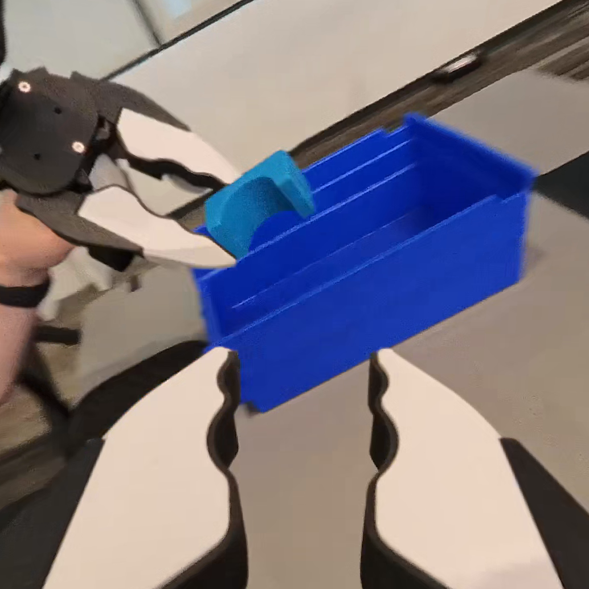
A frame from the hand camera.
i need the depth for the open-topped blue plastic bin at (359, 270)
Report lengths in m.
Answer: 0.348 meters.
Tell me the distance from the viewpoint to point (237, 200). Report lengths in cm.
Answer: 30.0 centimeters.
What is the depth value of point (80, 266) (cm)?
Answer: 268.6 centimeters.
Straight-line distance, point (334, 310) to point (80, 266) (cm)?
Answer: 263.0 centimeters.
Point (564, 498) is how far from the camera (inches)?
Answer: 2.9 inches.
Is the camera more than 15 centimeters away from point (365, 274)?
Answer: Yep.
